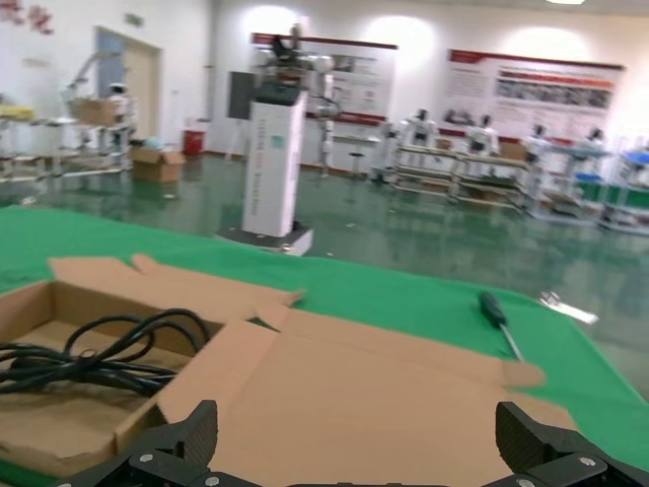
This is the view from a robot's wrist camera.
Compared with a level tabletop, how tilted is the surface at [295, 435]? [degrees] about 5°
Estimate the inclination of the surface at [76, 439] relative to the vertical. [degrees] about 89°
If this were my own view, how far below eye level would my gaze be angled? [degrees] about 16°
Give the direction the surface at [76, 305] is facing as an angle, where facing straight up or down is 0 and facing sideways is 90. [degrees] about 82°
